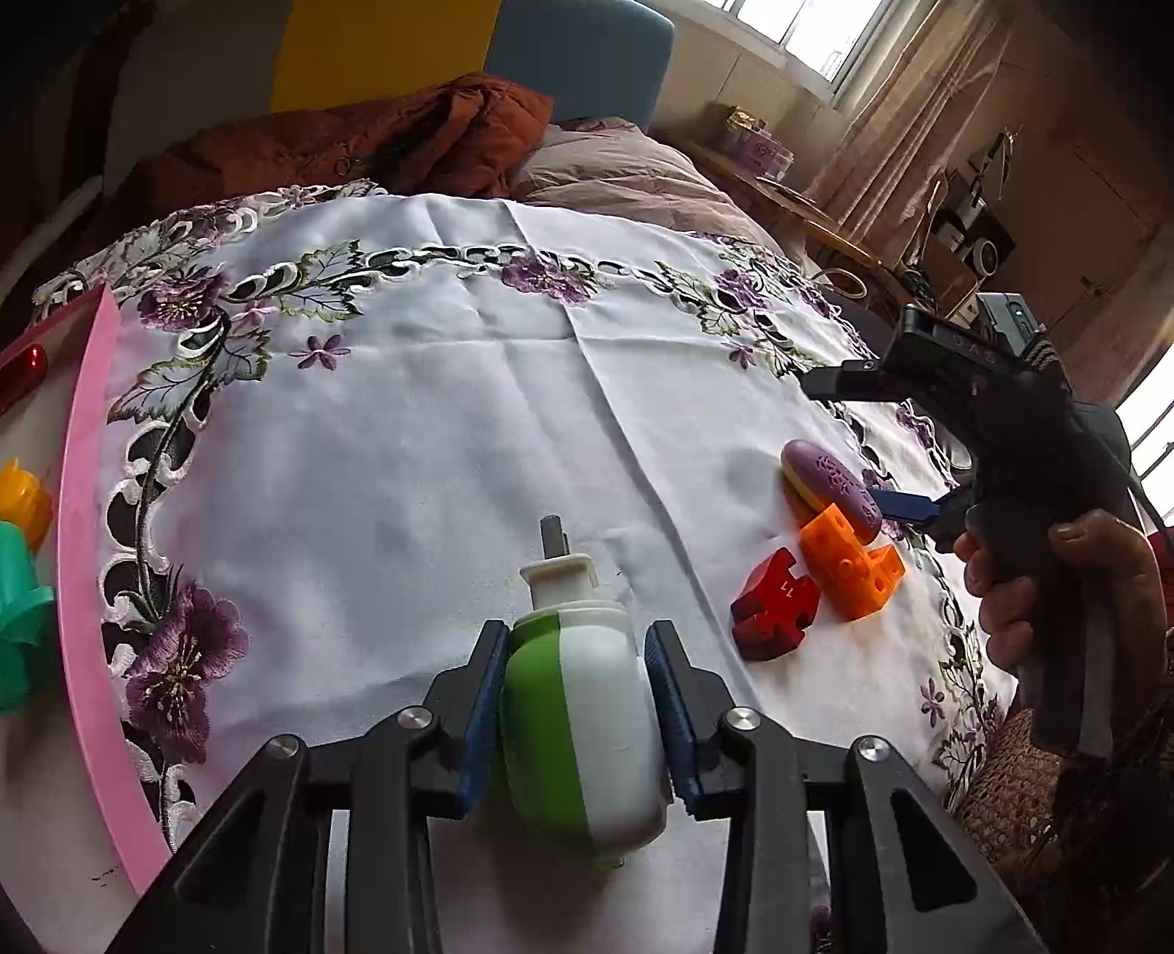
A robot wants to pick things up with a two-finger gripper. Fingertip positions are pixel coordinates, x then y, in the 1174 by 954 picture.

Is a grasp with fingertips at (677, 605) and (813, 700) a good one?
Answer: No

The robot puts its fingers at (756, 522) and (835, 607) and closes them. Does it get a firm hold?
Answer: No

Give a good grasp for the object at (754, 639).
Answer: [[730, 561], [811, 652]]

